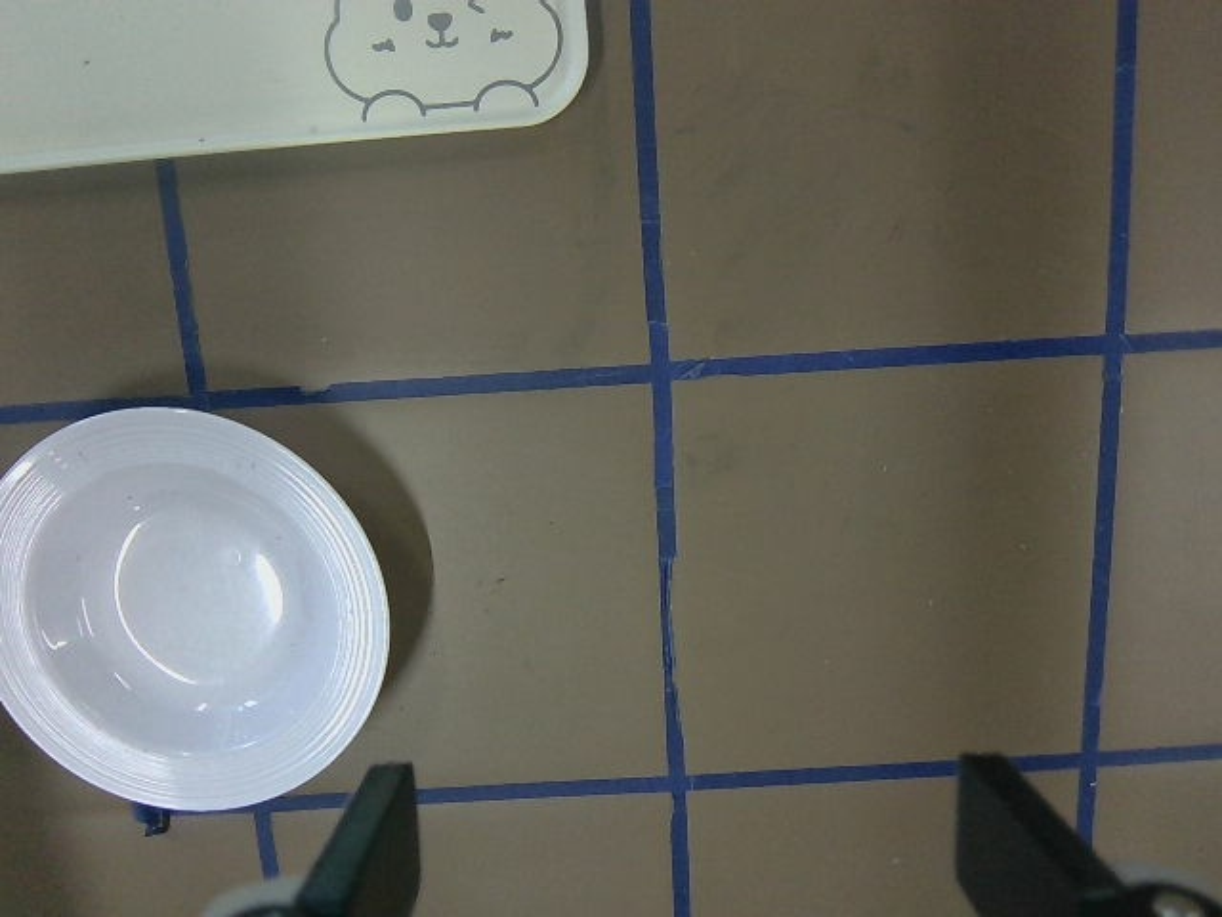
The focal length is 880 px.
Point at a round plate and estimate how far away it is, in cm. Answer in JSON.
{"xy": [197, 629], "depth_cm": 48.6}
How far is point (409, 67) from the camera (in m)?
0.431
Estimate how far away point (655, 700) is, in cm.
50.2
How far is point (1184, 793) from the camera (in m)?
0.512
